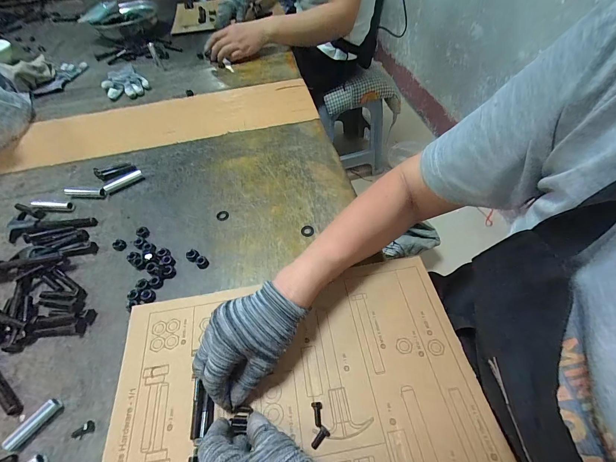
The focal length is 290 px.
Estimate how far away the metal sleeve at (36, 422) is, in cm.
30.3
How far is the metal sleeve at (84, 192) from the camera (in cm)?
50.4
